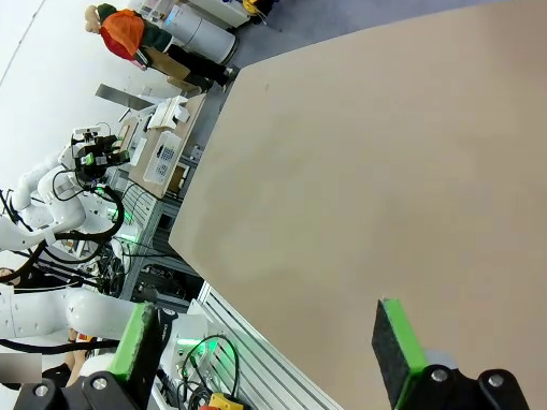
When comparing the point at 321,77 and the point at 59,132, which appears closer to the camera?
the point at 321,77

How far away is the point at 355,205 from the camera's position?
564mm

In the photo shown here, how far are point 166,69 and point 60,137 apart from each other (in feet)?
3.695

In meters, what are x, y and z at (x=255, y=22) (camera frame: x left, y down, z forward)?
(0.189, -2.064, 4.062)

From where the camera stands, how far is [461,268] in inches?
15.33

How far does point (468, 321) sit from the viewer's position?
1.179 feet

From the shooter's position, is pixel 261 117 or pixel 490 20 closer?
pixel 490 20

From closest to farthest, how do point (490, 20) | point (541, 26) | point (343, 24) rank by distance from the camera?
point (541, 26), point (490, 20), point (343, 24)

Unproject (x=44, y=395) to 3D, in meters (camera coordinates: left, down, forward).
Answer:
(0.063, 0.053, 0.086)

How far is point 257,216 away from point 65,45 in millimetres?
3184

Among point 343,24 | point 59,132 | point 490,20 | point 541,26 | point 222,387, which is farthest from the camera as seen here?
point 59,132

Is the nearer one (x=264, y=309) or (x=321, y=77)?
(x=264, y=309)

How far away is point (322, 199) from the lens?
63.3cm

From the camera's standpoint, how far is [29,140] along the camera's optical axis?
292.3cm

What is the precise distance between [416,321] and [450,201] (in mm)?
146

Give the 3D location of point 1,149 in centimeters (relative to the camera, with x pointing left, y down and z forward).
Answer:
(236.8, -48.9, 279.9)

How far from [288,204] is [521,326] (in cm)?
46.5

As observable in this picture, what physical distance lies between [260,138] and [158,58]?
2637 mm

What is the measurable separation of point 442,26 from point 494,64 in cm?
14.3

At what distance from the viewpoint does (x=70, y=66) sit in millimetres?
3007

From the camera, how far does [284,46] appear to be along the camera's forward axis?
315.1 centimetres

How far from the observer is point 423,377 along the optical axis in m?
0.094

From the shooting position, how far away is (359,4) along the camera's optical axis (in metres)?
2.460
